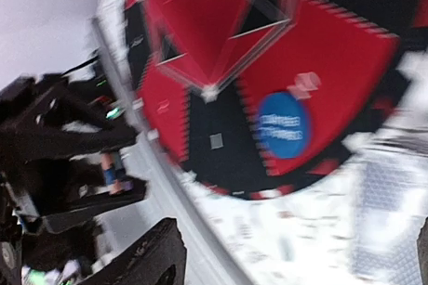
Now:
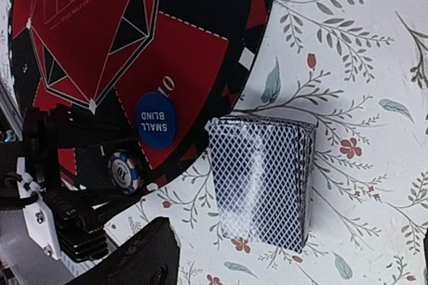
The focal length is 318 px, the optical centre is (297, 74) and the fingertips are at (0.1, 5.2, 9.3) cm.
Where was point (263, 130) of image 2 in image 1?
out of view
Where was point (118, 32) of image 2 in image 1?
[245, 13]
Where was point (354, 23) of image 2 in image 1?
out of view
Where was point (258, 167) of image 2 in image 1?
[414, 207]
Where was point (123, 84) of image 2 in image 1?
[249, 75]
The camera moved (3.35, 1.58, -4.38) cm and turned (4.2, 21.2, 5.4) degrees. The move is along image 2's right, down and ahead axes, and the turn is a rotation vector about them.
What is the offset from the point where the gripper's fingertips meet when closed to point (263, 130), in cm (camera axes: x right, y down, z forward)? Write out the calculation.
Match in image 1: out of view, so can't triangulate
Estimated depth ~ 18.6 cm
Right of the camera = (x - centre x) * depth / focal length = (263 - 297) * 18.6 / 318 = -2.0 cm
Down from the camera = (y - centre y) * depth / focal length = (130 - 74) * 18.6 / 318 = 3.3 cm
Offset = (right, down, depth) - fingertips = (-2.0, 3.3, 18.6) - (0.1, 5.2, 9.3) = (-2.1, -1.9, 9.3) cm
Between the fingers? no
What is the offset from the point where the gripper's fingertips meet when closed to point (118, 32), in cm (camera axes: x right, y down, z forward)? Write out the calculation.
Match in image 1: (245, 13)
Lens distortion: too large to triangulate
Estimated depth ~ 26.2 cm
Right of the camera ~ -16.6 cm
Down from the camera ~ -3.8 cm
Offset = (right, down, depth) - fingertips = (-16.6, -3.8, 26.2) - (0.1, 5.2, 9.3) = (-16.7, -9.0, 16.9) cm
Between the fingers? no
